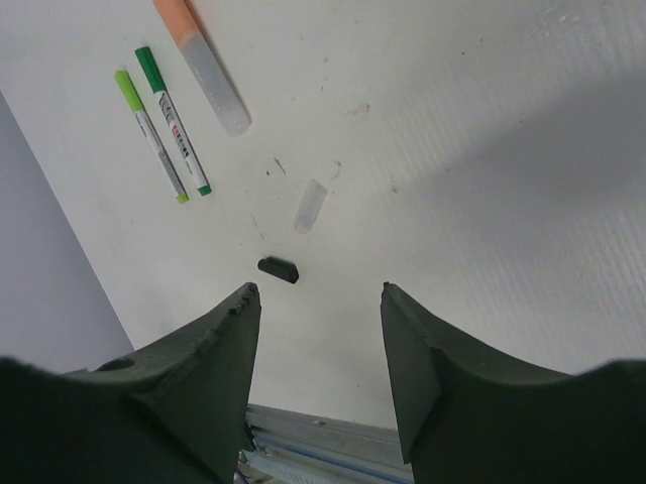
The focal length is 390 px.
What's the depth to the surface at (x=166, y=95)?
350 millimeters from the camera.
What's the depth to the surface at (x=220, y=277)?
418 millimeters from the camera.
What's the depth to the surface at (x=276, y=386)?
429 millimeters from the camera.
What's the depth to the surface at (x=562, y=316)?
197 millimeters from the camera.
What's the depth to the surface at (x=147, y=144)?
413 millimeters from the camera.
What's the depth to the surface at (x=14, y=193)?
740 millimeters from the camera.
